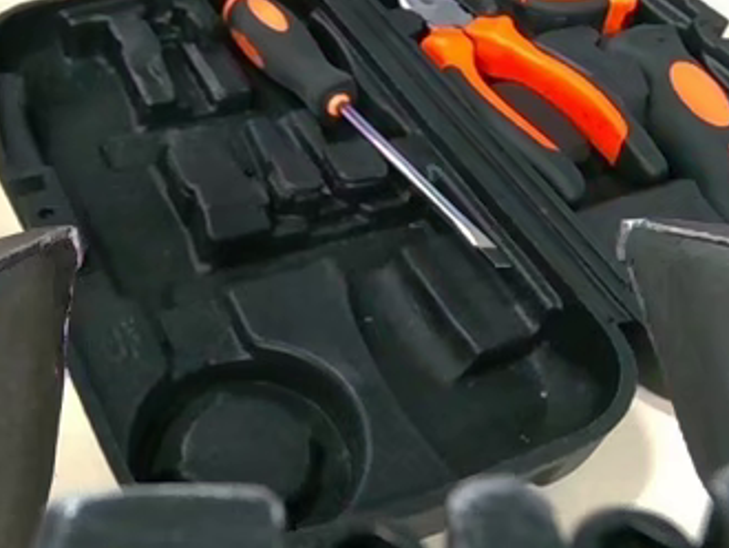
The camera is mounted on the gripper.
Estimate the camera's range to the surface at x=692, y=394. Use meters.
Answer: Around 0.091 metres
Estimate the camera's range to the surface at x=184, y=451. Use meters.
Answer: Around 0.215 metres
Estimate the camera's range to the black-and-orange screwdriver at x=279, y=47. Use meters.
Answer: Around 0.330 metres
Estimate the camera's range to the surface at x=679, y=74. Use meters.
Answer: Around 0.339 metres
